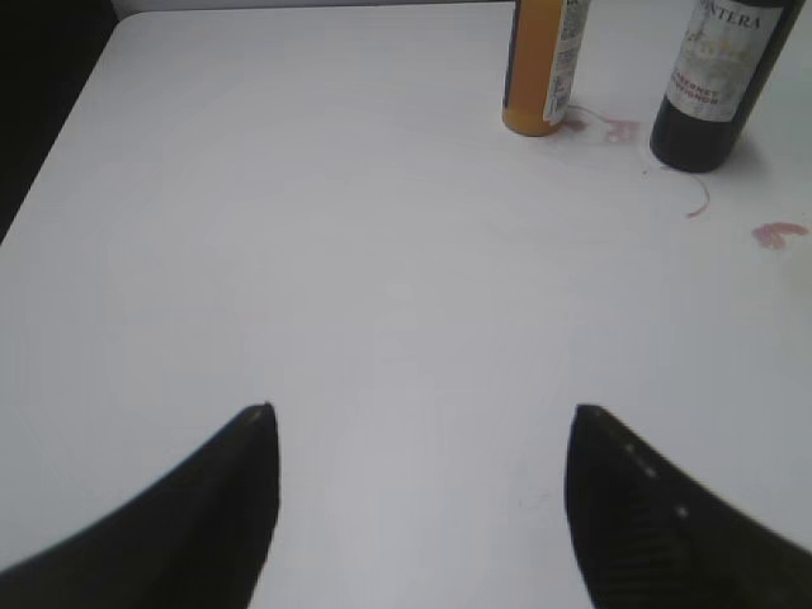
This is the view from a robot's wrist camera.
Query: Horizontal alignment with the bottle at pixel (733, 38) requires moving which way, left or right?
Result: Right for the bottle at pixel (733, 38).
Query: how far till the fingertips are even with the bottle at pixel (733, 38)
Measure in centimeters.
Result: 31.2 cm along the approach axis.
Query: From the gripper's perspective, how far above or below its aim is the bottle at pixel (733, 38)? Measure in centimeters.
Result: Offset is 8.0 cm up.
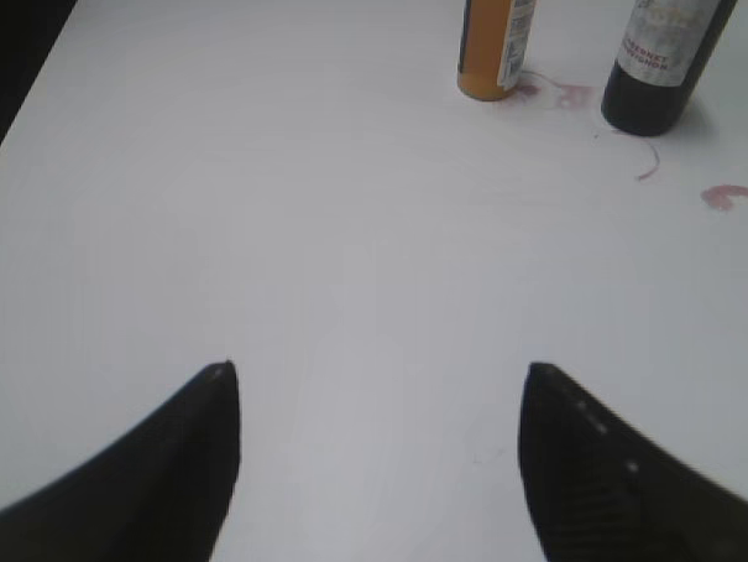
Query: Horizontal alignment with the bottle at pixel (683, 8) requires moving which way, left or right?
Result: Right for the bottle at pixel (683, 8).
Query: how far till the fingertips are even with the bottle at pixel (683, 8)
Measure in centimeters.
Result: 31.3 cm along the approach axis.
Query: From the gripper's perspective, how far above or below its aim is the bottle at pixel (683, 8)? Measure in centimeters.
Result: Offset is 7.8 cm up.
